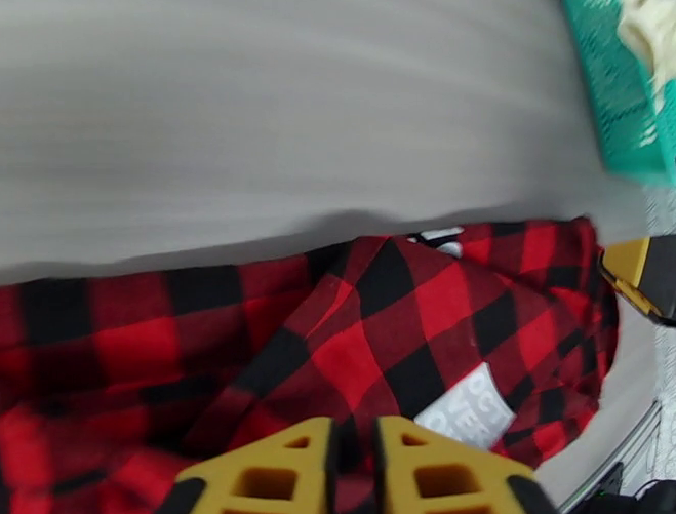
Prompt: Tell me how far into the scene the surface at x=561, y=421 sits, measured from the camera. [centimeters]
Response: 33.6

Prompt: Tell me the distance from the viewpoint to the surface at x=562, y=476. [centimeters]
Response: 38.7

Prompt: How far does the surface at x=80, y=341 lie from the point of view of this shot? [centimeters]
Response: 16.3

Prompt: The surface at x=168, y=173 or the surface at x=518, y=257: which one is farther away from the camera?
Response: surface at x=518, y=257

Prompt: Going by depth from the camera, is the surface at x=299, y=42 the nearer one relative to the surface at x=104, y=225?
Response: no

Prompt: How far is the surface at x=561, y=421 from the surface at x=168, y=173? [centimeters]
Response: 37.7

